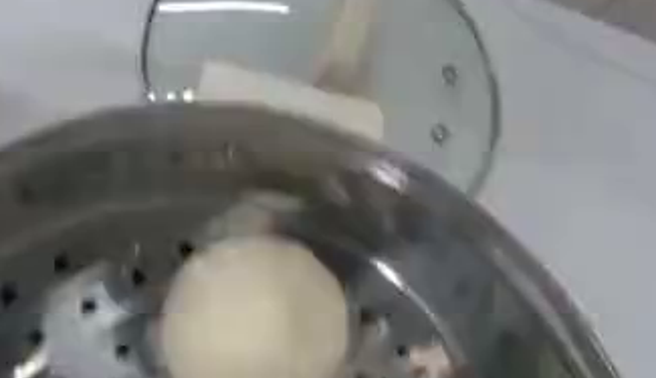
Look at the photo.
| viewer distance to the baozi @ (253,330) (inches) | 8.9 |
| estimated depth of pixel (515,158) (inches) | 21.6 |
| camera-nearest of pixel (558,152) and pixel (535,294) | pixel (535,294) |
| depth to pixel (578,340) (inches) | 9.5 |
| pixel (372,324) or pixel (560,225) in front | pixel (372,324) |
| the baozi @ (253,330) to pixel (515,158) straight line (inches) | 14.6 |
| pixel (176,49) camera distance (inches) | 19.8 |
